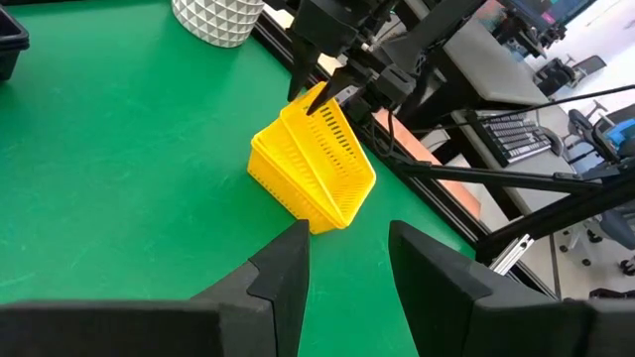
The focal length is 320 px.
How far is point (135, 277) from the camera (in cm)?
29.4
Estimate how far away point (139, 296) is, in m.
0.287
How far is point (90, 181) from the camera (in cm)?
31.5
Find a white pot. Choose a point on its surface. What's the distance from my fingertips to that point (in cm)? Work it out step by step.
Where the fingertips would meet: pixel (350, 237), depth ≈ 11.0 cm
White pot: pixel (219, 20), depth ≈ 49.3 cm
Forward = object depth − fingertip depth = 49.3 − 11.0 = 38.3 cm
Right of the fingertips ≈ -16.5 cm
Down from the fingertips ≈ -26.8 cm
Straight-line distance = √(forward² + right² + down²) = √(38.3² + (-16.5)² + (-26.8)²) = 49.6 cm
